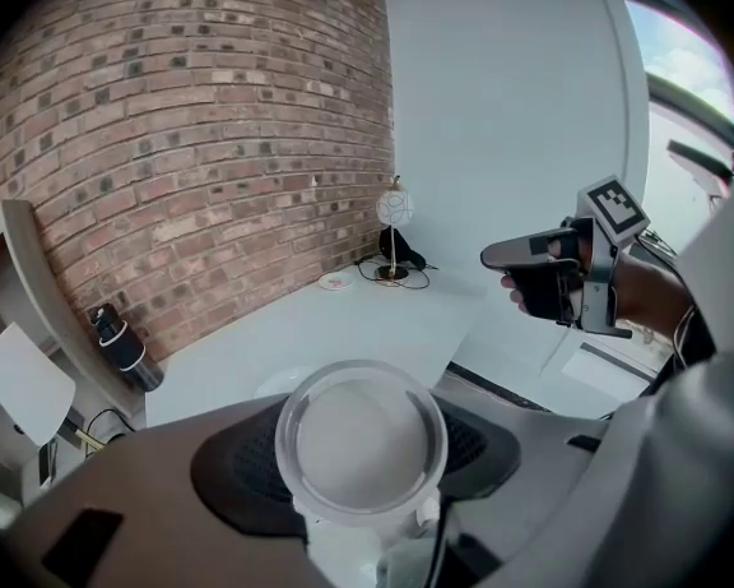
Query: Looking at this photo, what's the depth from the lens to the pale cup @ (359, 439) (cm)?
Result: 8.6
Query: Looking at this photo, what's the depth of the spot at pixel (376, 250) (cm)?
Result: 107.0
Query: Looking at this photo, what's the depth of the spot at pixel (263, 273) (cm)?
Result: 61.3
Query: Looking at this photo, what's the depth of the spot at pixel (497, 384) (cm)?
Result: 102.7
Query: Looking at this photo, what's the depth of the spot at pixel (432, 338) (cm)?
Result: 51.5
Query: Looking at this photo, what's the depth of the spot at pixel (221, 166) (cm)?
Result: 39.5
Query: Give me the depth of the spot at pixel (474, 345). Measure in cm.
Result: 104.6
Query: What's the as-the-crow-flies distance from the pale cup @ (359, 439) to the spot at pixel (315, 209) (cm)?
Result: 74.9
